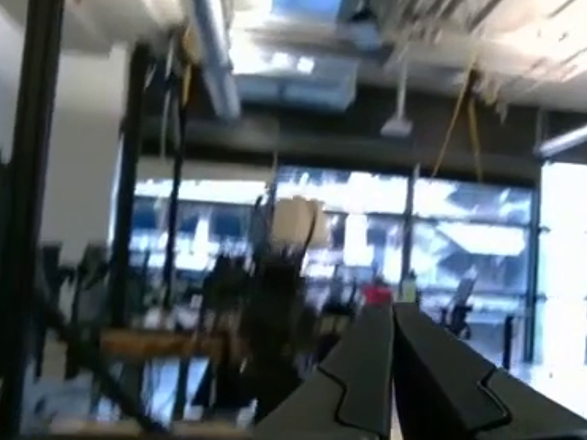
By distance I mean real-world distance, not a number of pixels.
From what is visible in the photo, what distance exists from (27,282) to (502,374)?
0.783 metres

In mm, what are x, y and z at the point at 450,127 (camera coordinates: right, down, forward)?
(1470, -865, 4725)

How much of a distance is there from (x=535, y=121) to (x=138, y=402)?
4.831 metres

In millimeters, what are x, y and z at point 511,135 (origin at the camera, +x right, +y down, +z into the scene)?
(2053, -798, 4672)

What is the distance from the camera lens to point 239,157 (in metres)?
4.752

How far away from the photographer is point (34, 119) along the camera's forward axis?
764mm

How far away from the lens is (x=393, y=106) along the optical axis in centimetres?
480.5

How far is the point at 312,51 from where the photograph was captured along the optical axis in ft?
14.149

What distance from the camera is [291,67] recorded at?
456.3 cm

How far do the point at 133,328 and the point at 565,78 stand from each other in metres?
4.111

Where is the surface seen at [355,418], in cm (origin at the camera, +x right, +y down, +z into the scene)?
(0.8, 2.4, 6.1)

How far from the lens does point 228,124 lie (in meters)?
4.817

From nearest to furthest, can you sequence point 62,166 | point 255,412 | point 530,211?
1. point 255,412
2. point 62,166
3. point 530,211

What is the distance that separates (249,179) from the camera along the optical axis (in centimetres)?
471.4

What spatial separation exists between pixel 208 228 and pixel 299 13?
1.866 m

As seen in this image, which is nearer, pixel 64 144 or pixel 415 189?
pixel 64 144

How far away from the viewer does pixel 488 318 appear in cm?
433.4

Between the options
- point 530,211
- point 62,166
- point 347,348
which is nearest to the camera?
point 347,348

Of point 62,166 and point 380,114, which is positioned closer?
point 62,166

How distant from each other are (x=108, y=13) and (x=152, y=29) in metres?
0.307

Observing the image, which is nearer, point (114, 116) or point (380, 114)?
point (114, 116)

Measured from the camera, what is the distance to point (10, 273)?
2.449 feet

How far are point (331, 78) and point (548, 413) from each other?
4.786 metres
